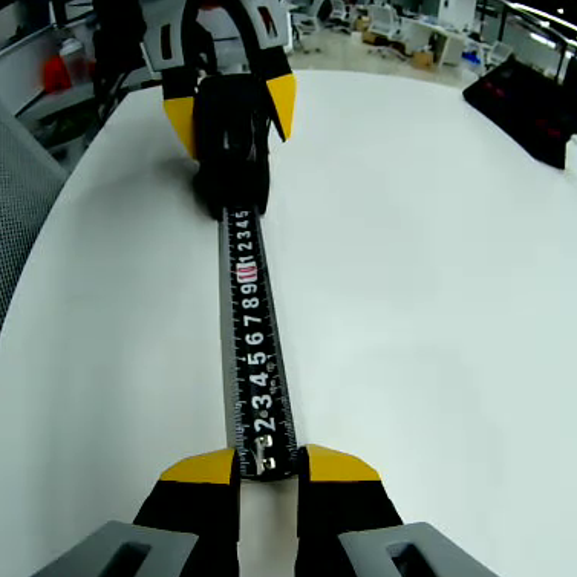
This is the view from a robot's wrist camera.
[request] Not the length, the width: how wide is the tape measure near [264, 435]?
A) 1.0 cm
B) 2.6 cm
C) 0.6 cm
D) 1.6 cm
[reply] B)
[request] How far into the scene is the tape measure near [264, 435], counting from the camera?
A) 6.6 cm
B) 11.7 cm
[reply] B)
